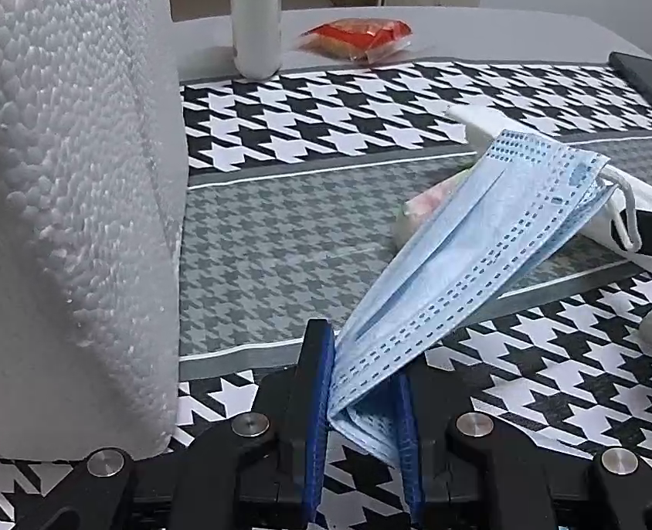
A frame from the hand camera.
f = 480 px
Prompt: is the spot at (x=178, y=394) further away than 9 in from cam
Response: Nope

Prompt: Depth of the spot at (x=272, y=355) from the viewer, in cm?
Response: Its depth is about 18.0 cm.

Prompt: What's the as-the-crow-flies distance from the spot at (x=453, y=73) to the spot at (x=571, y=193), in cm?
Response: Around 28.2 cm.

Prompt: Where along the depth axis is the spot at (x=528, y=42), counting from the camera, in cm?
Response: Its depth is about 41.9 cm.

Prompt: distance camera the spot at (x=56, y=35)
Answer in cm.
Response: It's about 7.0 cm away.

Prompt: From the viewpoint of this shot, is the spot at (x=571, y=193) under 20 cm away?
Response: Yep

